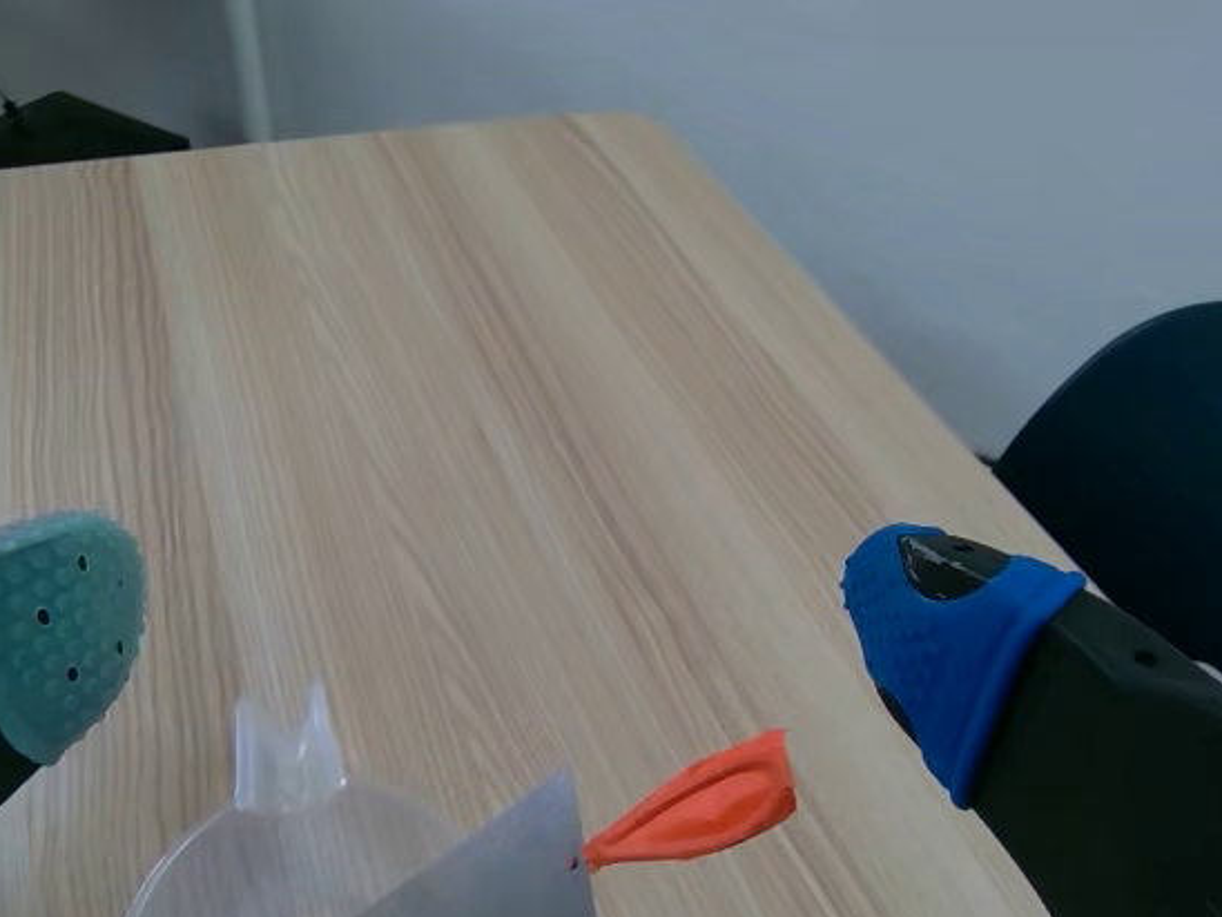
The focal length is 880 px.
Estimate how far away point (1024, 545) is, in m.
0.45
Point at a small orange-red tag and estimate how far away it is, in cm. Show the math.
Location: (699, 811)
Endpoints: (676, 776), (709, 852)
Size in the image = √((709 - 676)² + (852 - 776)²) = 83 px
Physical size ≈ 1.6 cm
Depth = focal length × physical size / size in the image = 880 × 1.6 / 83 = 17.0 cm
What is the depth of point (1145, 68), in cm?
70.5
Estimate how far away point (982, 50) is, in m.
0.75
